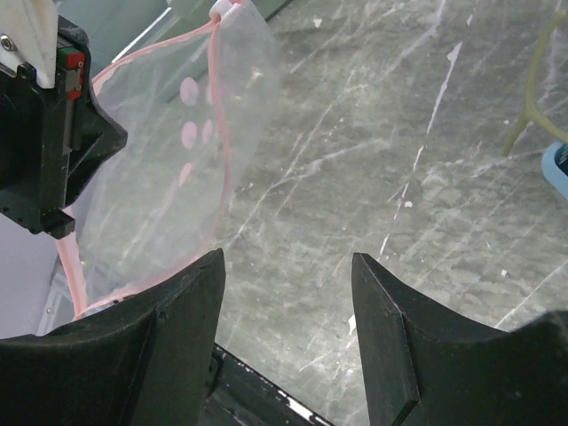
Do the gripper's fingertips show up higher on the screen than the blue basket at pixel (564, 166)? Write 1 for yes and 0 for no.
0
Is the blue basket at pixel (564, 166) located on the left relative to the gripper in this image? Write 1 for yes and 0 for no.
0
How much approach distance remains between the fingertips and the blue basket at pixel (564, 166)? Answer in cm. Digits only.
14.0
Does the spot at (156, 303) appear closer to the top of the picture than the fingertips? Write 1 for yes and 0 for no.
0
